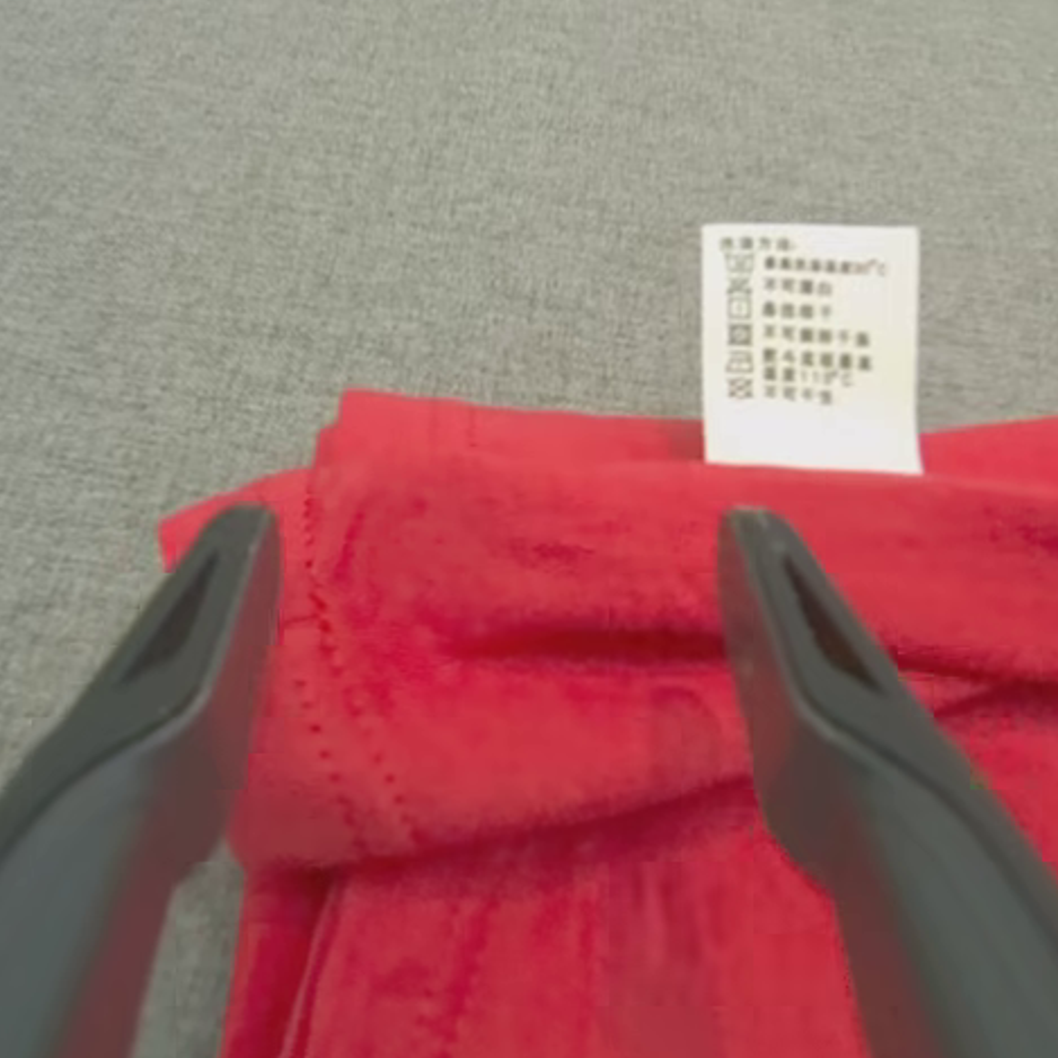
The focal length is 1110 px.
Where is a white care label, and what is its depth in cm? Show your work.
Position in the image: (810, 346)
Endpoints: (810, 226), (810, 468)
Apparent size = 468 - 226 = 242 px
Physical size ≈ 2.9 cm
Distance = focal length × physical size / apparent size = 1110 × 2.9 / 242 = 13.3 cm
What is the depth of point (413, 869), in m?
0.119
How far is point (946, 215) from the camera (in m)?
0.216
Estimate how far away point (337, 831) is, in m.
0.108
